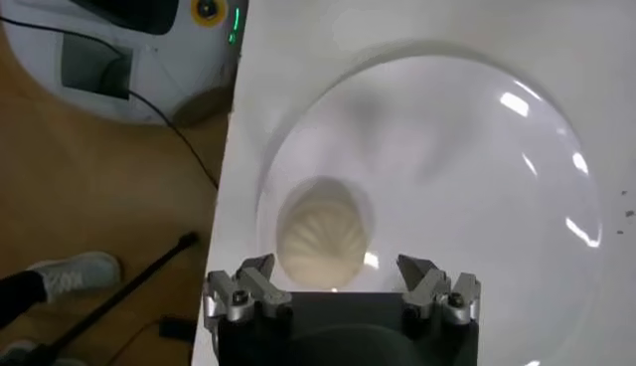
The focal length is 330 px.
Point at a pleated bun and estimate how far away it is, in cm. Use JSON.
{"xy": [322, 241], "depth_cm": 27.4}
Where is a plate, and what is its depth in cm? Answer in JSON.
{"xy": [467, 169], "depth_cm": 30.8}
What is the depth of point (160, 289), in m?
1.085
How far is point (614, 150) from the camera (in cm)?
31.9
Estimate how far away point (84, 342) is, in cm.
108.5
